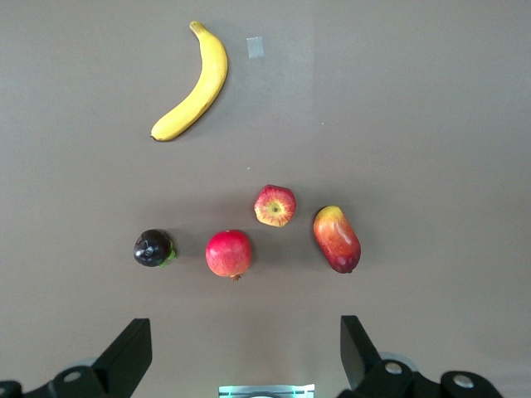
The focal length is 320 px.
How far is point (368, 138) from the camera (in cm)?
53.6
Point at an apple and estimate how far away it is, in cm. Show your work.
Pixel: (275, 205)
Opposite edges: (255, 201), (294, 210)
Size in the image = √((294 − 255)² + (210 − 201)²) = 40 px
Real size ≈ 6.2 cm
Depth = focal length × real size ÷ size in the image = 320 × 6.2 ÷ 40 = 49.6 cm
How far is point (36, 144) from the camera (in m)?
0.533
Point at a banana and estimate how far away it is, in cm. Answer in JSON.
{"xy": [187, 112], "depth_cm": 49.1}
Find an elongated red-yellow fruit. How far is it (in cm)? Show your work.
Pixel: (336, 238)
Opposite edges: (320, 210), (353, 268)
Size in the image = √((353 − 320)² + (268 − 210)²) = 67 px
Real size ≈ 11.1 cm
Depth = focal length × real size ÷ size in the image = 320 × 11.1 ÷ 67 = 53.0 cm
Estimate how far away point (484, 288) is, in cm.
60.4
